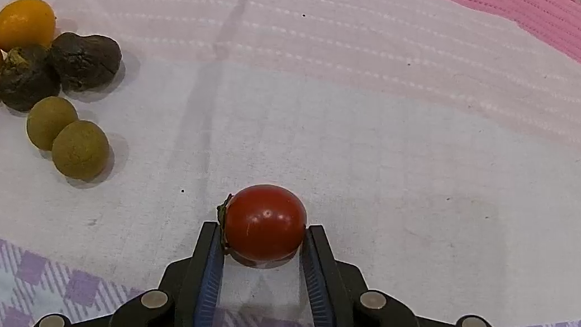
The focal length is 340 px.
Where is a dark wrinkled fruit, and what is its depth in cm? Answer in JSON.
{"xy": [85, 64], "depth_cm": 14.1}
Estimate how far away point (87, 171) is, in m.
0.127
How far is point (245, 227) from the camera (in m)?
0.111
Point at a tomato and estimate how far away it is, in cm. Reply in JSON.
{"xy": [265, 220], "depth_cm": 11.0}
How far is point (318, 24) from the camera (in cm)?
20.0
